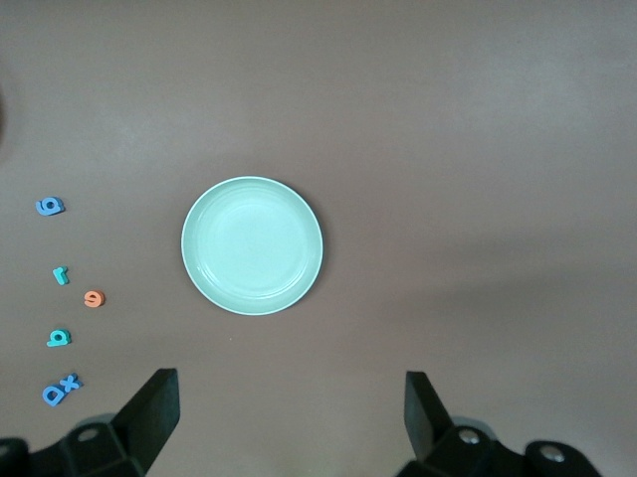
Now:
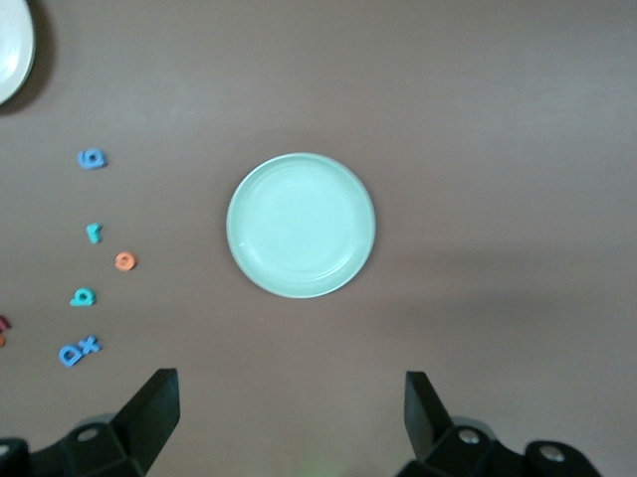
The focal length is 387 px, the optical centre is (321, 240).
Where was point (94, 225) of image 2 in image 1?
[59, 268]
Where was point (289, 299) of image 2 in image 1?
[253, 317]
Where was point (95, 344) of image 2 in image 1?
[75, 381]
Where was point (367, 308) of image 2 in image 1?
[331, 317]
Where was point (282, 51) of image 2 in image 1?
[212, 82]
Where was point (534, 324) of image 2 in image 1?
[498, 313]
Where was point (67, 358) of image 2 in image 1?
[50, 398]
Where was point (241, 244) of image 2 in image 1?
[199, 270]
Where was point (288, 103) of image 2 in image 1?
[225, 131]
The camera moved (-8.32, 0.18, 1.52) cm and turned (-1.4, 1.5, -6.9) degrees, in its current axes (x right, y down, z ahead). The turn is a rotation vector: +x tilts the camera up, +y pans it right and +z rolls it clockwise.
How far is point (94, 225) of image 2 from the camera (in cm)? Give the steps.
Match in image 1: (59, 268)
Lens distortion: small
Corrected for the turn = (59, 268) rotated by (1.4, -1.5, 6.9) degrees = (43, 226)
Shift in x = 43 − 94 = -51 px
Pixels from centre = 43 − 321 = -278 px
Depth = (focal length × move right − pixels from centre × move ahead) ÷ shift = (387 × (-8.32) − (-278) × 1.52) ÷ (-51) = (-3219.84 − (-422.56)) ÷ (-51) = -2797.28 ÷ (-51) = 54.8 cm
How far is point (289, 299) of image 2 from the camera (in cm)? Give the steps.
Match in image 1: (253, 317)
Lens distortion: small
Corrected for the turn = (253, 317) rotated by (1.4, -1.5, 6.9) degrees = (235, 298)
Shift in x = 235 − 289 = -54 px
Pixels from centre = 235 − 321 = -86 px
Depth = (focal length × move right − pixels from centre × move ahead) ÷ shift = (387 × (-8.32) − (-86) × 1.52) ÷ (-54) = (-3219.84 − (-130.72)) ÷ (-54) = -3089.12 ÷ (-54) = 57.2 cm
